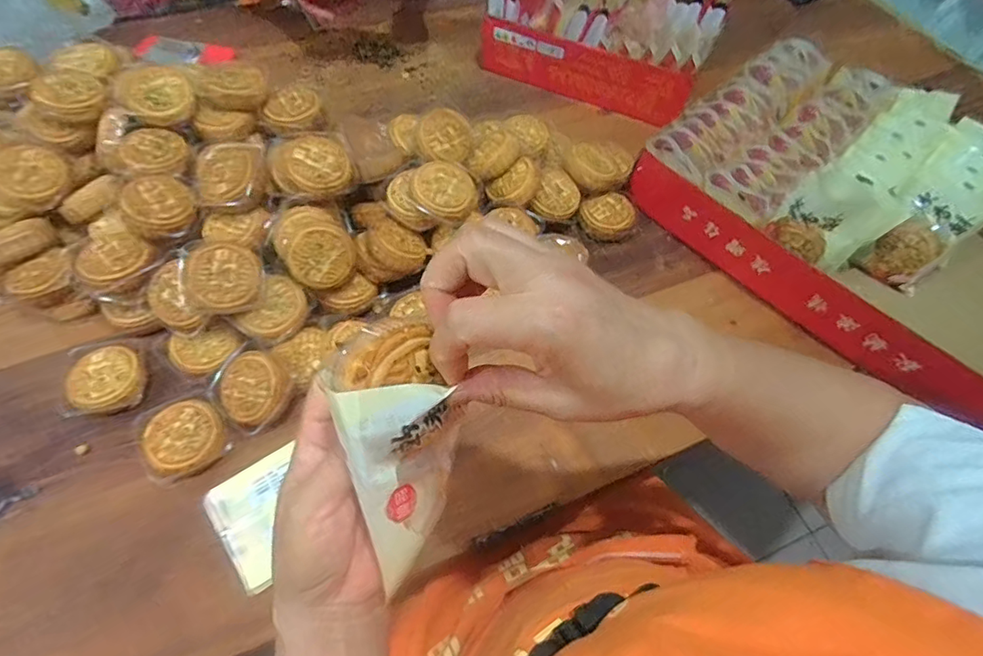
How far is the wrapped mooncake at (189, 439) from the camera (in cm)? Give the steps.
Edge pixels: (139, 440), (229, 440)
Physical size: about 8.5 cm
Size in the image = 229 - 139 = 90 px
Focal length: about 520 px
Distance = focal length * physical size / size in the image = 520 * 8.5 / 90 = 49.1 cm
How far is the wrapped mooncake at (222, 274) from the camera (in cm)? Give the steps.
Edge pixels: (181, 278), (263, 278)
Physical size: about 7.8 cm
Size in the image = 263 - 181 = 82 px
Distance = focal length * physical size / size in the image = 520 * 7.8 / 82 = 49.5 cm
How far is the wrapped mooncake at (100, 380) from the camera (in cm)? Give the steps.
Edge pixels: (64, 380), (148, 380)
Physical size: about 8.3 cm
Size in the image = 148 - 64 = 84 px
Distance = focal length * physical size / size in the image = 520 * 8.3 / 84 = 51.4 cm
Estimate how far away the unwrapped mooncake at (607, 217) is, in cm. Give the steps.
Edge pixels: (577, 217), (638, 217)
Physical size: about 7.6 cm
Size in the image = 638 - 577 = 61 px
Distance = focal length * physical size / size in the image = 520 * 7.6 / 61 = 64.8 cm
